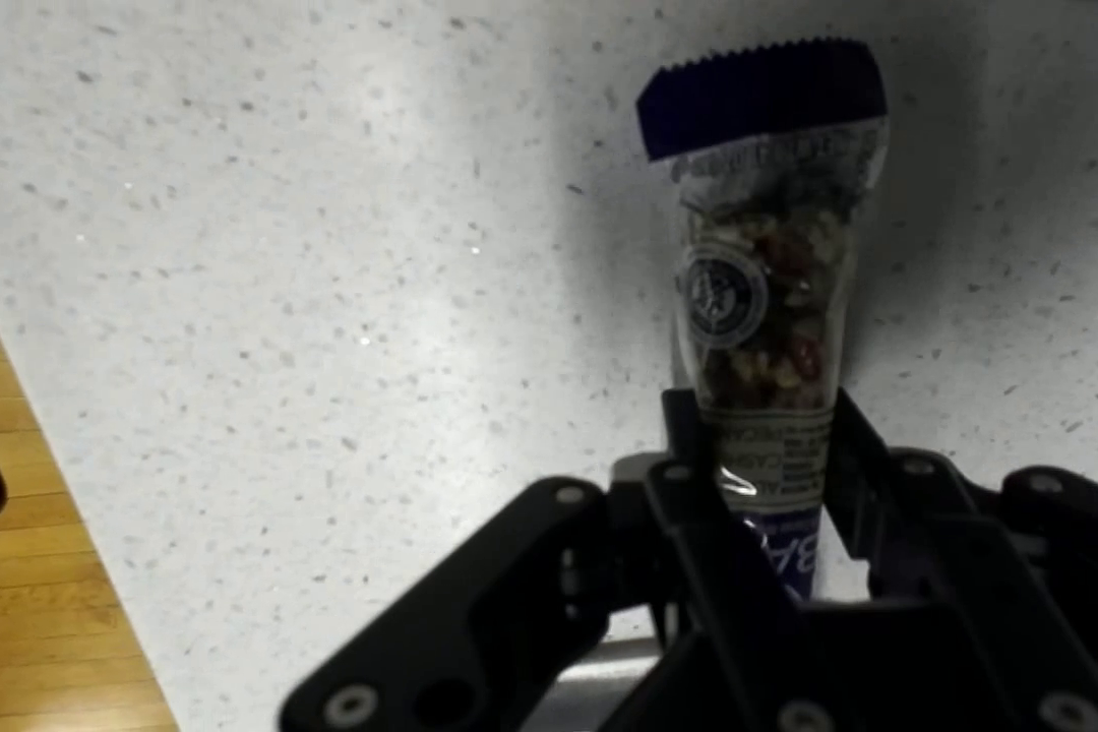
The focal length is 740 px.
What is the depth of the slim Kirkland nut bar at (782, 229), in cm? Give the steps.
Physical size ≈ 8.2 cm
Edges: (752, 49), (824, 482)
Size in the image = sqrt((824 - 752)^2 + (482 - 49)^2) = 439 px
Depth = focal length * physical size / size in the image = 740 * 8.2 / 439 = 13.8 cm
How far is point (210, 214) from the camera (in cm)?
16.2
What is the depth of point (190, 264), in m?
0.166
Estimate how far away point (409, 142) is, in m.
0.157
